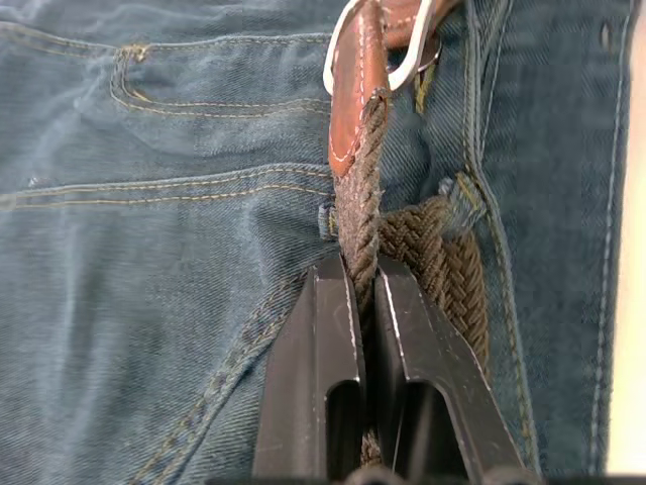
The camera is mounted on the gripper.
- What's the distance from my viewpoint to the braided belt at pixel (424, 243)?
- About 93 millimeters
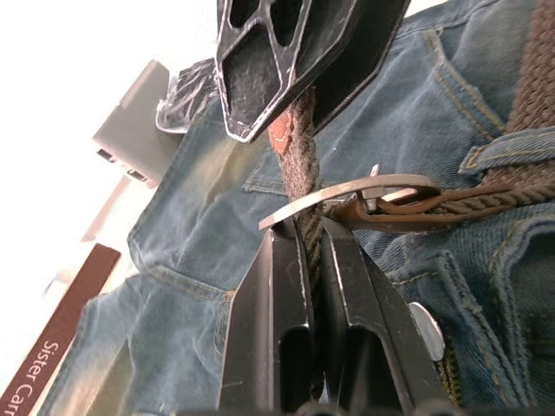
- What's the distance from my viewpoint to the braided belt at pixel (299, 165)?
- About 80 millimeters
